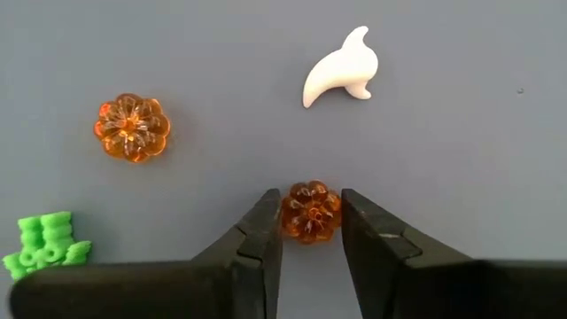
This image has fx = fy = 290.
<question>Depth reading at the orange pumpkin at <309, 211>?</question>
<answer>Estimated at 3.9 in.</answer>
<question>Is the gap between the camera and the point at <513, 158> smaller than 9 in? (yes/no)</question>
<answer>yes</answer>
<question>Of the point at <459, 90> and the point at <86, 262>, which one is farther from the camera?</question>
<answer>The farther one is the point at <459, 90>.</answer>
